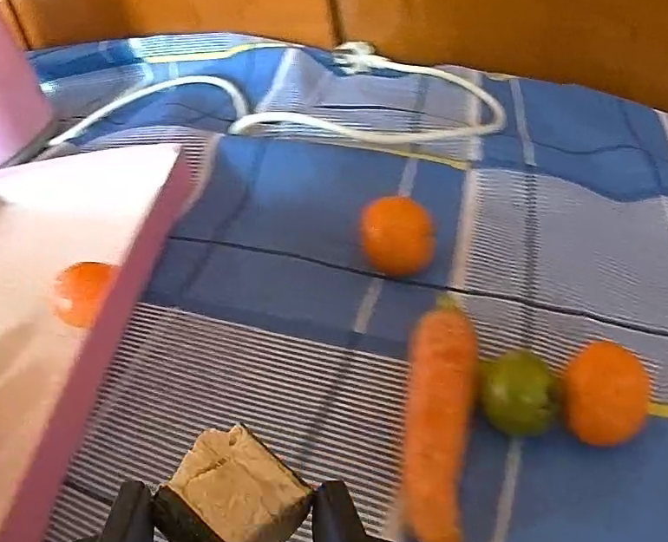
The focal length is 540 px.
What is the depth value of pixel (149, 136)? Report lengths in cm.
roughly 37.9 centimeters
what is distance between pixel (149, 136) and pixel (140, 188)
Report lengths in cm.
roughly 6.8 centimeters
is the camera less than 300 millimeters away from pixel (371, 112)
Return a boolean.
false
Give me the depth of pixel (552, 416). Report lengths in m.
roughly 0.185 meters
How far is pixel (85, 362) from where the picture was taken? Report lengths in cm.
roughly 20.4 centimeters
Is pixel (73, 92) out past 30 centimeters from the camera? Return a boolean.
true
